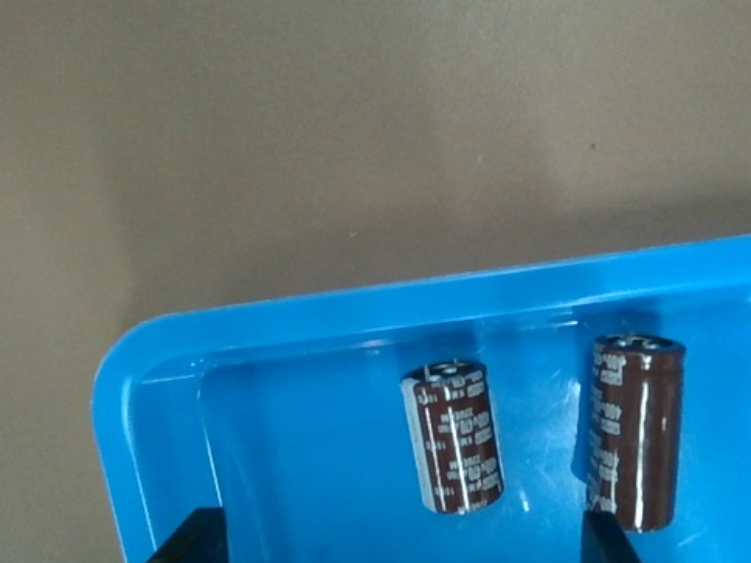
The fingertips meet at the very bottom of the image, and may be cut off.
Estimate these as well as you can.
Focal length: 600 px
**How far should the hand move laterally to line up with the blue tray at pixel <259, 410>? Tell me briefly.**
Looks like 6.0 centimetres to the left.

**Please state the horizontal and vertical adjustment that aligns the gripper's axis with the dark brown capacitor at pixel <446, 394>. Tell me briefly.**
You'd move 1.1 centimetres to the right and 3.4 centimetres up.

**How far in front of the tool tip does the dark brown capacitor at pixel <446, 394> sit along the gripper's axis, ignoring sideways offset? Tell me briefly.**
Still 3.3 centimetres.

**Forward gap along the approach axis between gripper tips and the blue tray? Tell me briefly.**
Estimated 6.9 centimetres.

